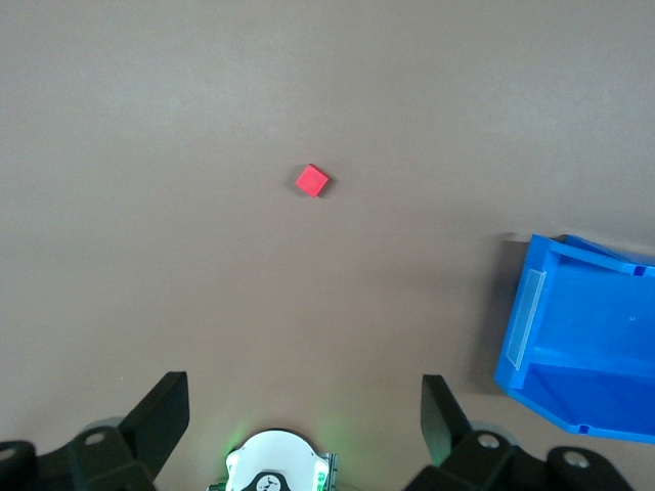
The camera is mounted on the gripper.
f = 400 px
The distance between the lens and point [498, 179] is 0.57 m.
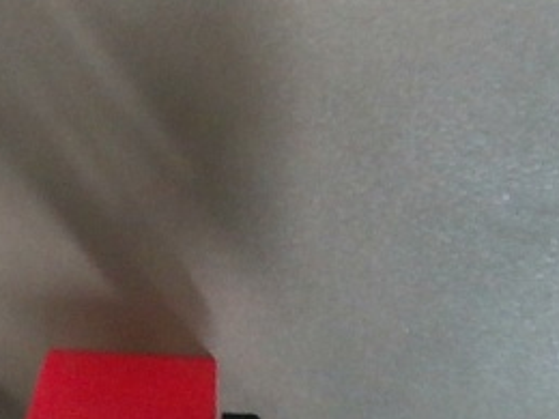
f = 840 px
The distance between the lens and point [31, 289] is 0.15 m.
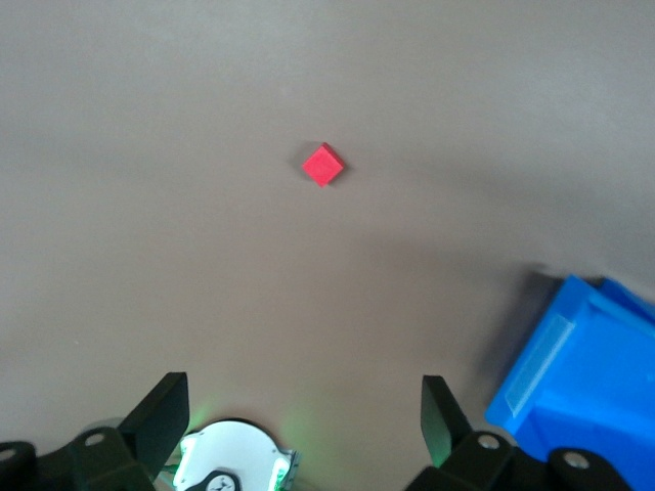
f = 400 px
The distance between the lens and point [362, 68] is 0.43 m.
